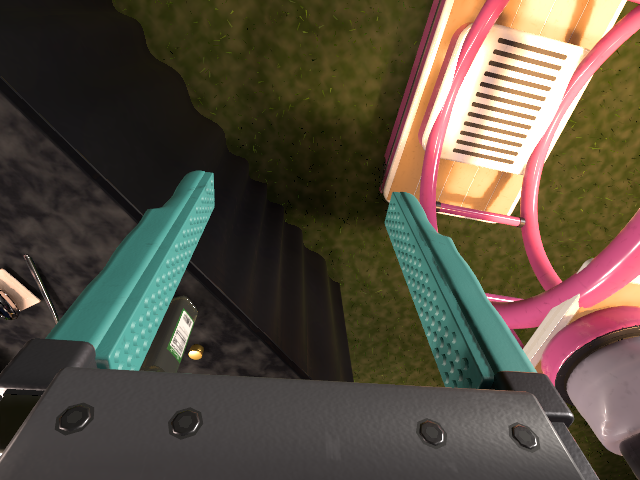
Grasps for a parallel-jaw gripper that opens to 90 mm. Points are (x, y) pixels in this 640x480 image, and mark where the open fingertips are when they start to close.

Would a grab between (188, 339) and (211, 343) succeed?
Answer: No

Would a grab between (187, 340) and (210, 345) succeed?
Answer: No

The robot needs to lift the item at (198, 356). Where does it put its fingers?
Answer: [[185, 347], [208, 352]]

